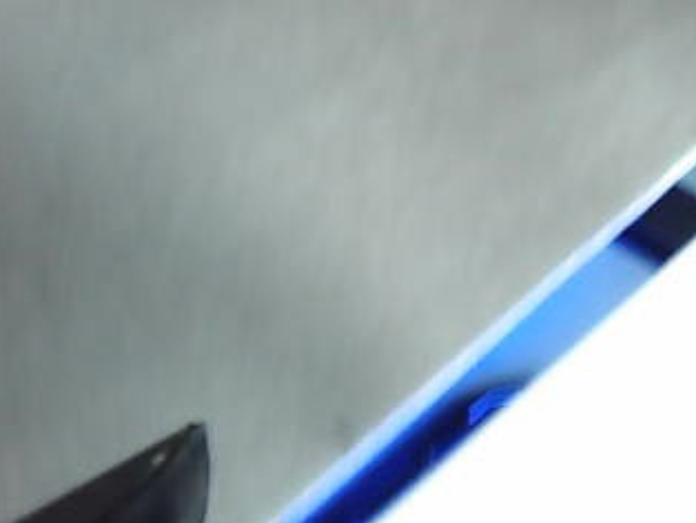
Where along the depth axis is the point at [533, 519], counting from the camera?
14.5 inches or so.
Guess how far the point at [672, 91] is from the lens.
Close to 17.2 inches.
Estimate the distance from the camera to the point at [657, 515].
Roughly 14.7 inches from the viewpoint.
How far away does the point at [477, 419] sit from the point where this was shot?
The depth is 15.0 inches.
